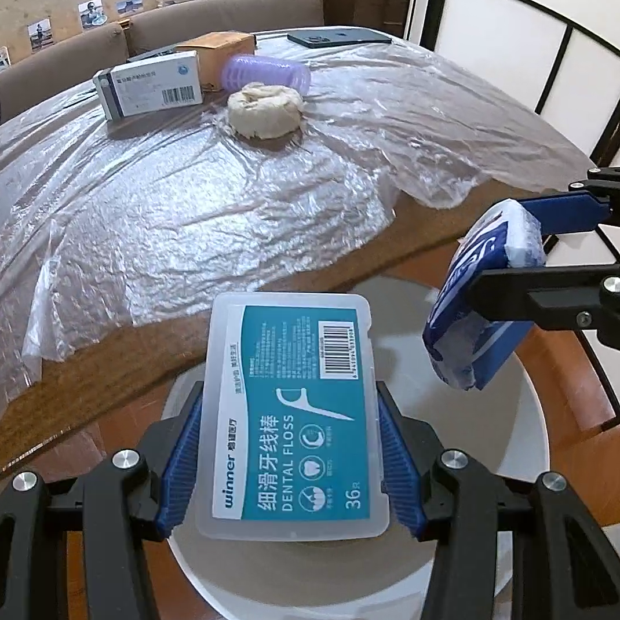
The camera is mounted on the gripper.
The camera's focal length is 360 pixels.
[request] need width of the floss box
A rough figure will do.
[reply] 0.05 m
[request] If you measured straight from the table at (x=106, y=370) to the floss box at (x=291, y=416) with a ruler, what would you get? A rough figure will do.
[reply] 0.09 m
[request] Can you see whether the table or the plastic sheet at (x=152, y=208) is farther from the camera?
[reply] the plastic sheet
